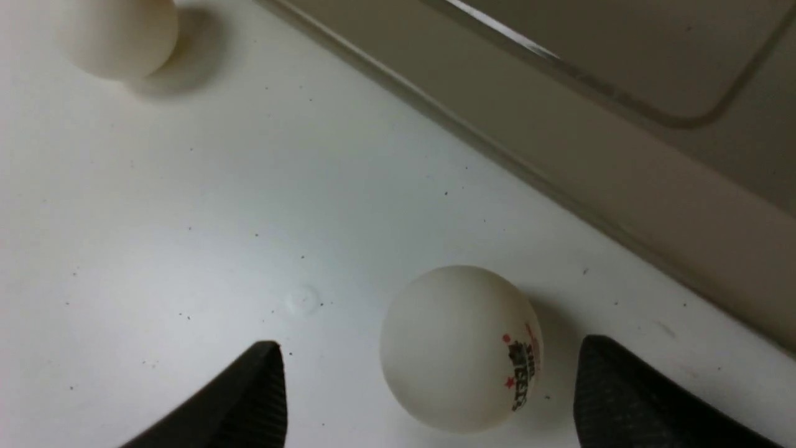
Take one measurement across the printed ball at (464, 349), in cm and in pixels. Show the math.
Actual size ~ 4.0 cm
Edges: (379, 349), (543, 349)
Size in pixels = 543 - 379 = 164 px
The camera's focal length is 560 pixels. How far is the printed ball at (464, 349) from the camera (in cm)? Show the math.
Distance from the camera = focal length * actual size / size in pixels = 560 * 4.0 / 164 = 13.7 cm
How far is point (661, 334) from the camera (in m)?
0.16
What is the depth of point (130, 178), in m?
0.20
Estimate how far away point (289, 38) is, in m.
0.21
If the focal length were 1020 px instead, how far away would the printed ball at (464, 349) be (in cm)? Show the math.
Distance from the camera = focal length * actual size / size in pixels = 1020 * 4.0 / 164 = 24.9 cm
